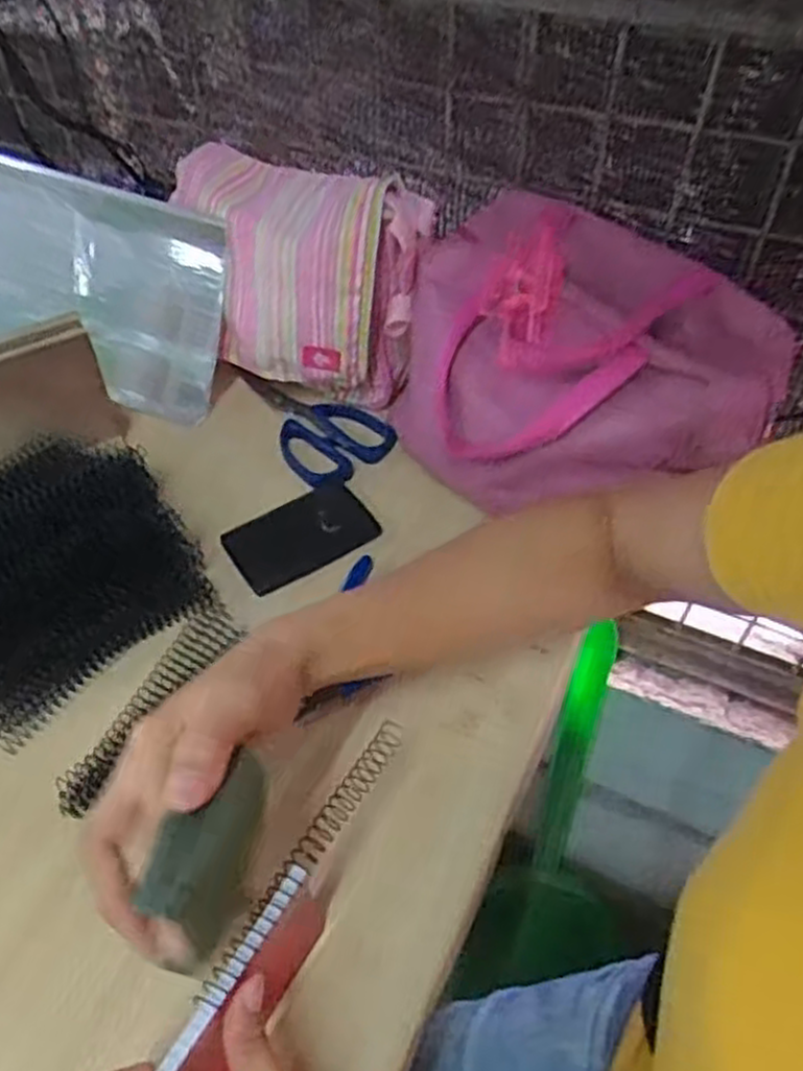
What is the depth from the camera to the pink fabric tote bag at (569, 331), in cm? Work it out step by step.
Edge pixels: (409, 350), (797, 350)
Physical span across the line of sight ≈ 26.7 cm
Span in the image = 797 - 409 = 388 px
Focal length ≈ 820 px
Depth = focal length × physical span / span in the image = 820 × 26.7 / 388 = 56.4 cm
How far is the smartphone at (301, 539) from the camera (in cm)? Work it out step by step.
Edge pixels: (236, 569), (366, 507)
Physical span across the line of sight ≈ 10.6 cm
Span in the image = √((366 - 236)² + (569 - 507)²) = 144 px
Depth = focal length × physical span / span in the image = 820 × 10.6 / 144 = 60.4 cm
